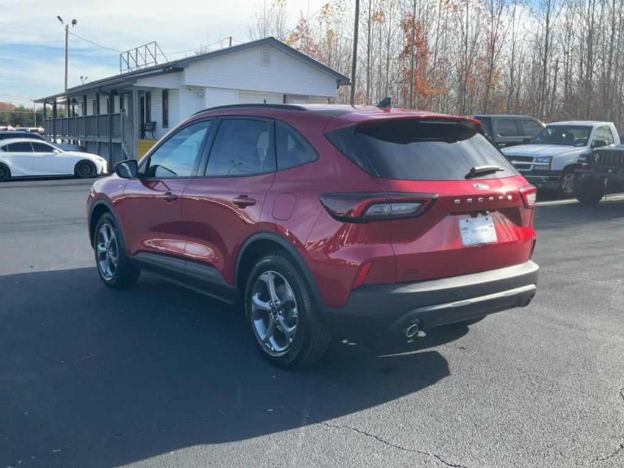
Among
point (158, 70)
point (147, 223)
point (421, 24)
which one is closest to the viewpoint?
point (147, 223)

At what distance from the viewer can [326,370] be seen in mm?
4594

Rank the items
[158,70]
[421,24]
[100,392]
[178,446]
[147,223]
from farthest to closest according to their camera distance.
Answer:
[421,24]
[158,70]
[147,223]
[100,392]
[178,446]

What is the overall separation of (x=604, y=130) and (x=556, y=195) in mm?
1974

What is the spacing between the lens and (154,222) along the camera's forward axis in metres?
5.93

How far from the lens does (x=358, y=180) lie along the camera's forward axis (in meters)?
4.02

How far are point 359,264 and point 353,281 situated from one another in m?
0.11

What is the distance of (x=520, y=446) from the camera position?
3521 mm

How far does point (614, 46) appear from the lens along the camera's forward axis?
36.1 m

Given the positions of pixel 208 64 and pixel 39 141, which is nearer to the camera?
pixel 39 141

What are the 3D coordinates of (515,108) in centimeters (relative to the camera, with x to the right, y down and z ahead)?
(1265, -779, 4159)

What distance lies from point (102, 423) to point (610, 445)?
2771mm

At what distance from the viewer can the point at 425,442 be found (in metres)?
3.56

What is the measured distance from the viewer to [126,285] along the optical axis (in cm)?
672

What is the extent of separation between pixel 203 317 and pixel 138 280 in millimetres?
1607

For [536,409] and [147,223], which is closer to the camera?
[536,409]

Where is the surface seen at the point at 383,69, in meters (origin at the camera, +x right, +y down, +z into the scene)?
(4.62, -10.63, 43.09)

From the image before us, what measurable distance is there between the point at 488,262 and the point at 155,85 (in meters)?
25.6

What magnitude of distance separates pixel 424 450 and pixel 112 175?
4604 millimetres

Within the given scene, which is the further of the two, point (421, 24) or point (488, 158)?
point (421, 24)

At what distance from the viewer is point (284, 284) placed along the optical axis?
453cm

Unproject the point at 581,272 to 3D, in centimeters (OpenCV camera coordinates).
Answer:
(316, 45, 784)

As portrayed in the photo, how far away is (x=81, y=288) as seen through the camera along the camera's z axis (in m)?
6.81
